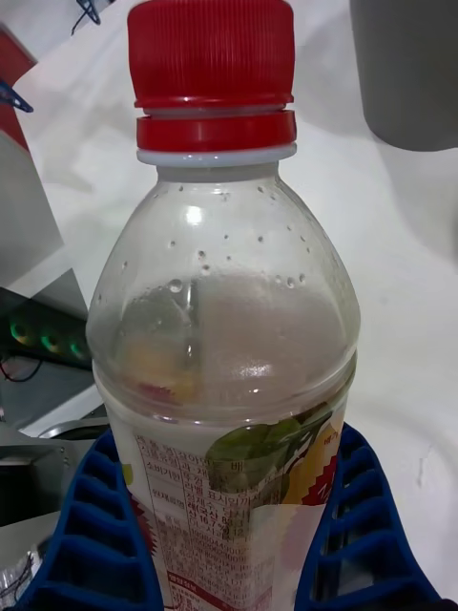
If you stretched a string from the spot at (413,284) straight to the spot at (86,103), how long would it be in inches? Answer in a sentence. The estimated distance from the spot at (86,103) to the spot at (413,284) is 23.7 in.
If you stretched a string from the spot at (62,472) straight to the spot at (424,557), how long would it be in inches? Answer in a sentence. The estimated distance from the spot at (424,557) to the spot at (62,472) is 16.6 in.
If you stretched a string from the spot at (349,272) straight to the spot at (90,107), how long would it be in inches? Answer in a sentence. The estimated distance from the spot at (90,107) to the spot at (349,272) is 20.8 in.
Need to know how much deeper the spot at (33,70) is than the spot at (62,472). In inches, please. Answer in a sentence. The distance from the camera to the spot at (33,70) exceeds that to the spot at (62,472) by 9.3 in.
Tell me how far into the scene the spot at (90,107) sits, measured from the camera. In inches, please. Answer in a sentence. The distance between the camera and the spot at (90,107) comes out to 25.0 in.
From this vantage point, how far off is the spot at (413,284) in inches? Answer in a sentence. The depth of the spot at (413,284) is 14.7 in.
